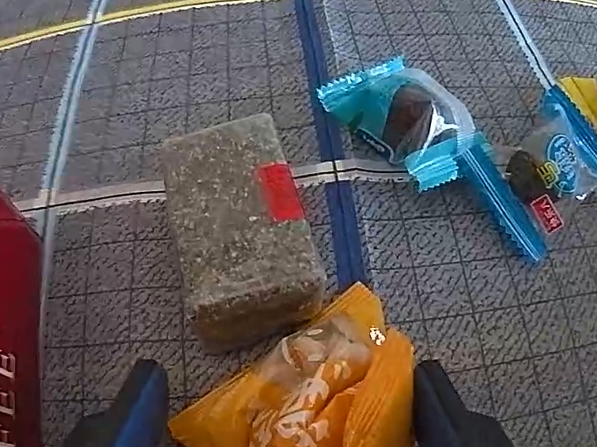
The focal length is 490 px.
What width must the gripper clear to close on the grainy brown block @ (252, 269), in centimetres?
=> approx. 3cm
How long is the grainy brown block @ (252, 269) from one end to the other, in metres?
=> approx. 0.06m
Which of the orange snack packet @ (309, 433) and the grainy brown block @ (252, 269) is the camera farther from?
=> the grainy brown block
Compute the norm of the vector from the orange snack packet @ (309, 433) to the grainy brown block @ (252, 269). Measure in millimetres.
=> approx. 44mm
